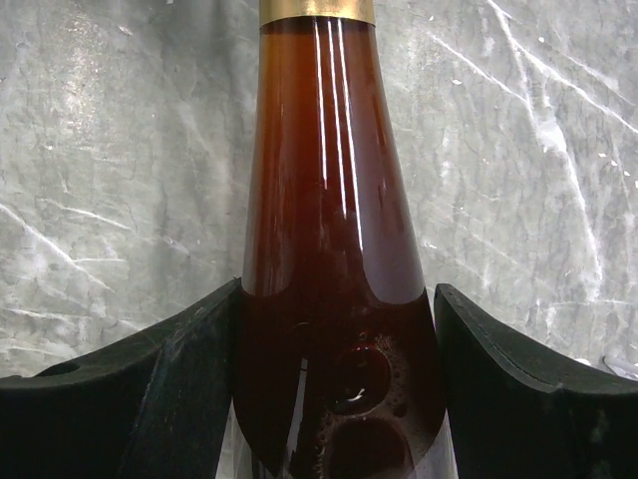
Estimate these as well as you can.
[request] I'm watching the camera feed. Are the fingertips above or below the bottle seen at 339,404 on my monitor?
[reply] above
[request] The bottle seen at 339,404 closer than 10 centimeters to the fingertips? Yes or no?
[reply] yes
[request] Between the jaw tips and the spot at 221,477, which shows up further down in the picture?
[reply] the spot at 221,477
